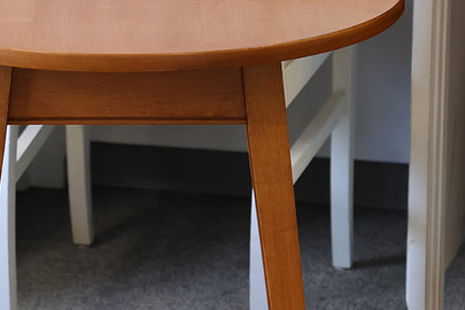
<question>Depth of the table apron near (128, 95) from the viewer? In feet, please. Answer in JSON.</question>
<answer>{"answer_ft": 5.3}</answer>
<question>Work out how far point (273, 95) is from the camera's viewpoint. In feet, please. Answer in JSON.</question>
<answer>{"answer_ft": 5.3}</answer>
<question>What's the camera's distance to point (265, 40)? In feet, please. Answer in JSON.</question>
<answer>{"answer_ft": 5.1}</answer>
